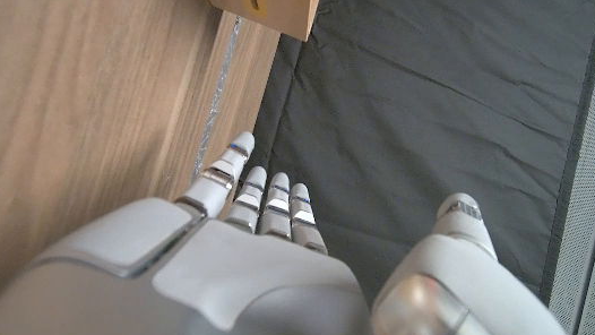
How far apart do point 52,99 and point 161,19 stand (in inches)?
3.28

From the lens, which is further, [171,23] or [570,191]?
[570,191]

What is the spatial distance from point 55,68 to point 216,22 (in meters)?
0.161

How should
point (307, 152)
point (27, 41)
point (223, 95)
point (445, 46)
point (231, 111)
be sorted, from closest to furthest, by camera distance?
point (27, 41) → point (223, 95) → point (231, 111) → point (307, 152) → point (445, 46)

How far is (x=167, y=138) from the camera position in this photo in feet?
0.712

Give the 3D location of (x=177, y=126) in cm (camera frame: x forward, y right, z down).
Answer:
(22.5, -10.5, -3.3)

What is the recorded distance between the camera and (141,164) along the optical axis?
0.191m

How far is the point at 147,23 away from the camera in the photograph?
0.515 feet

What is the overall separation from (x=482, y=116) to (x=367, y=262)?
457 mm

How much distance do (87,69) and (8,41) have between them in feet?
0.108

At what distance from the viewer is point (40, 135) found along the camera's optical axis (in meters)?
0.113

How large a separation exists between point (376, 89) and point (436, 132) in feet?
0.597

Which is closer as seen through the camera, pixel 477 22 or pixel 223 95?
pixel 223 95

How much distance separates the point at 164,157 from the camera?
220 millimetres

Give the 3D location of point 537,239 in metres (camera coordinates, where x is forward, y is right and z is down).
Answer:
(0.628, 0.631, 0.174)

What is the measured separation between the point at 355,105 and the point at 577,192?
139.8 centimetres

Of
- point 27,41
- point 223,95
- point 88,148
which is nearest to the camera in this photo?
point 27,41

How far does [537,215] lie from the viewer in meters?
0.633

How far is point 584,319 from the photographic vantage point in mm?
1075

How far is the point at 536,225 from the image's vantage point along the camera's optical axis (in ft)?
2.069

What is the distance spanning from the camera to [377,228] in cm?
58.8

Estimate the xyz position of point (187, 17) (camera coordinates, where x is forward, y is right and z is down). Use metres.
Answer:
(0.196, -0.082, -0.104)

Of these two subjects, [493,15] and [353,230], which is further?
[493,15]
